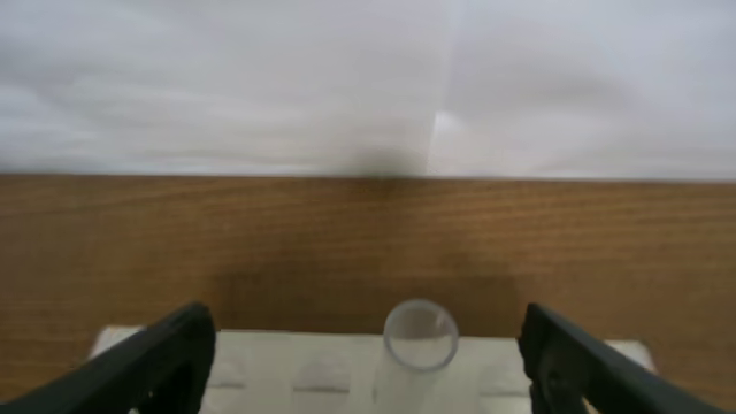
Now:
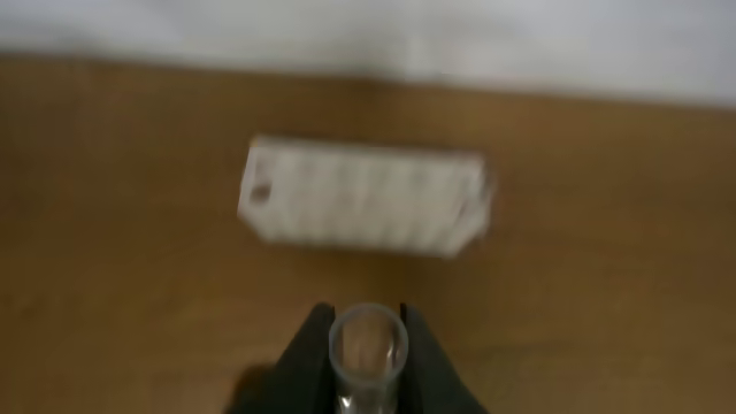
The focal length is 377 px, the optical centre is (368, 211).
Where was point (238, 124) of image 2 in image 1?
[162, 271]
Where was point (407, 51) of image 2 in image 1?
[423, 147]
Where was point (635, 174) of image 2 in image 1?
out of view
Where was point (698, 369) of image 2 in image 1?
out of view
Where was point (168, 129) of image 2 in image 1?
[47, 284]
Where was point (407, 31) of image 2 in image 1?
[422, 117]
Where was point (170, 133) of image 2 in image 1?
[49, 292]
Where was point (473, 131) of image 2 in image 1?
[541, 261]
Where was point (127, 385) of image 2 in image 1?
out of view
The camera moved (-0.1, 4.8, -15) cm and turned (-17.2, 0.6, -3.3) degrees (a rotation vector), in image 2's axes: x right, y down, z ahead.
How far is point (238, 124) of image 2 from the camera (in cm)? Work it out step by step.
Same point in image 1: (162, 271)
Lens distortion: small
Without the rotation = (162, 271) rotated by (17.2, -0.6, 3.3) degrees = (156, 145)
Parallax in x = 156 - 238 = -82 px
Pixels from centre = 156 - 368 = -212 px
Depth = (focal length × move right - pixels from centre × move ahead) / parallax = (377 × (-0.1) - (-212) × (-15)) / (-82) = (-37.7 - 3180) / (-82) = -3217.7 / (-82) = 39.2 cm
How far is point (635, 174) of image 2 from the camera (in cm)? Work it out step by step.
Same point in image 1: out of view, so can't triangulate
Estimated depth ≈ 37.5 cm
